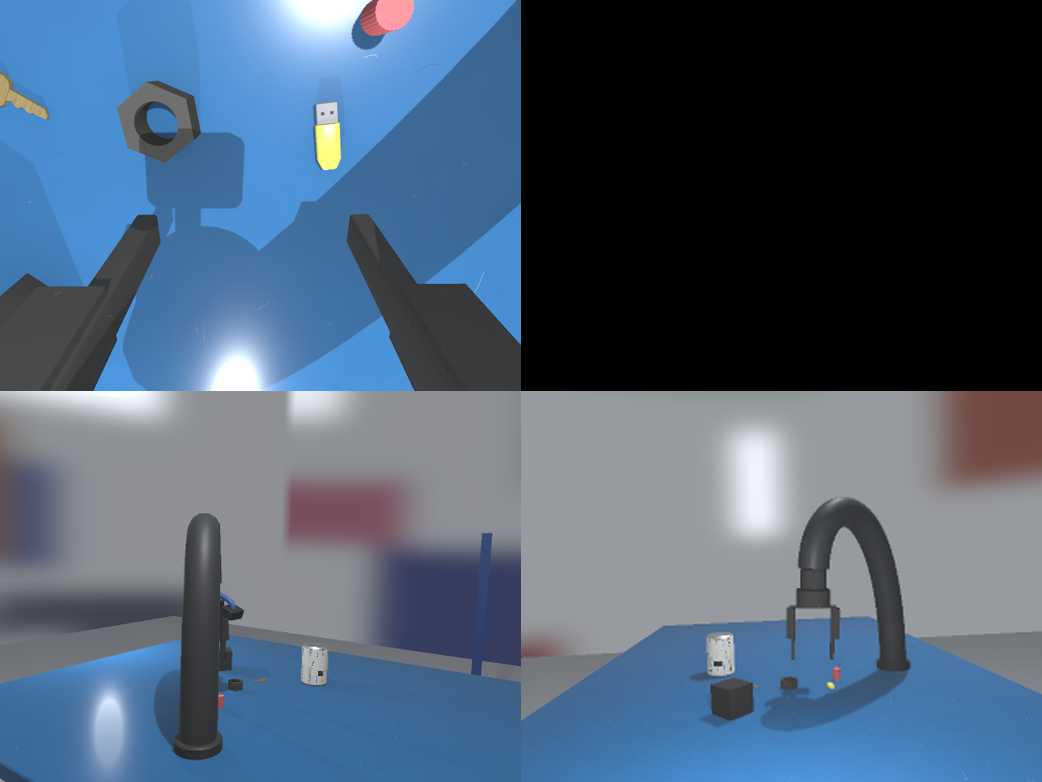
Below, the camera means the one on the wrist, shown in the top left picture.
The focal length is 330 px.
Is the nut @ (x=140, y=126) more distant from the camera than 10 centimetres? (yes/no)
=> Yes.
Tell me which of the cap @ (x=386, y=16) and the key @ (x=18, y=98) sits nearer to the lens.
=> The cap.
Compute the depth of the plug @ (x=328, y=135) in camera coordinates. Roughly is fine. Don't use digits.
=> Nineteen centimetres.
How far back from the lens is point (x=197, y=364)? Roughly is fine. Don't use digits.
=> Twenty-seven centimetres.
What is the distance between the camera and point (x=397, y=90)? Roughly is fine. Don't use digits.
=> Nineteen centimetres.
